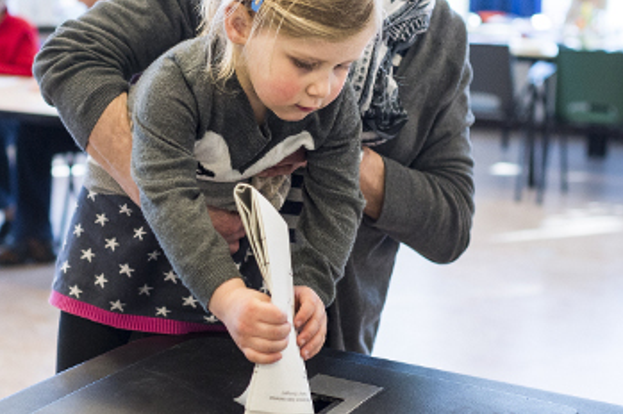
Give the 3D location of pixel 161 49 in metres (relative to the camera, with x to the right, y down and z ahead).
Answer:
(-0.18, -0.19, 1.34)

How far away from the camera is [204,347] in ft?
4.12

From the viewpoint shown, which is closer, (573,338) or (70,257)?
(70,257)

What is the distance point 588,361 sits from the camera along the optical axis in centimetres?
351

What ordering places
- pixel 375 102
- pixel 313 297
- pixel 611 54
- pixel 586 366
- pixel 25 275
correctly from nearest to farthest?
pixel 313 297
pixel 375 102
pixel 586 366
pixel 25 275
pixel 611 54

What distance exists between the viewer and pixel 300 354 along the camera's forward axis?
110cm

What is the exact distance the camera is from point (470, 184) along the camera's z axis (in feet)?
4.68

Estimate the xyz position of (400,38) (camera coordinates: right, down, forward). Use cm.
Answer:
(11, -20, 136)

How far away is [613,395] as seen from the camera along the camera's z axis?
3.23 meters

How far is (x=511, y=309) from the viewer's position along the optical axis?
13.2 ft

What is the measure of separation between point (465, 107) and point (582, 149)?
6421 mm

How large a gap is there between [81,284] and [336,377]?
36 cm

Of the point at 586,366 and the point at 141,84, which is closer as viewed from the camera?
the point at 141,84

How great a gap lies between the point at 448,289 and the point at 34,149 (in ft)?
5.62

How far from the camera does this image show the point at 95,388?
3.59ft

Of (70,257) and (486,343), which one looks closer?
(70,257)

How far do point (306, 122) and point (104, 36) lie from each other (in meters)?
0.27

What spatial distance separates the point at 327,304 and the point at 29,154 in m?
3.35

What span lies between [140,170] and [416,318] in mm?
2835

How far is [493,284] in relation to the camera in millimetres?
4319

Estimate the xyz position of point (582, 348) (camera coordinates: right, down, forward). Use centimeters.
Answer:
(86, 45, 363)

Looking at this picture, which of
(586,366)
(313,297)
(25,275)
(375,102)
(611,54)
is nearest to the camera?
(313,297)

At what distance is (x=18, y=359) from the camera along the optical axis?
3.29 meters
